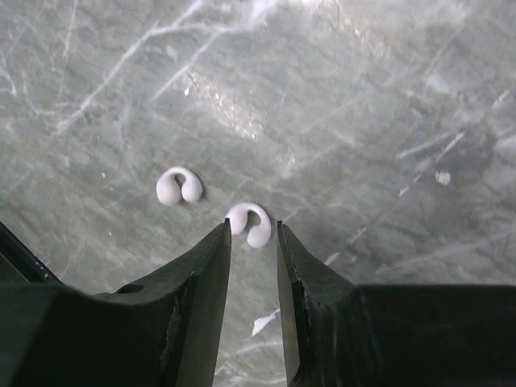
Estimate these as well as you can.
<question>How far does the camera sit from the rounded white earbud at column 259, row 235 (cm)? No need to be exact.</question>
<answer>18 centimeters</answer>
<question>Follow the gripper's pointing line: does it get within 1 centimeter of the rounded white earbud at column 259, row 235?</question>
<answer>nope</answer>
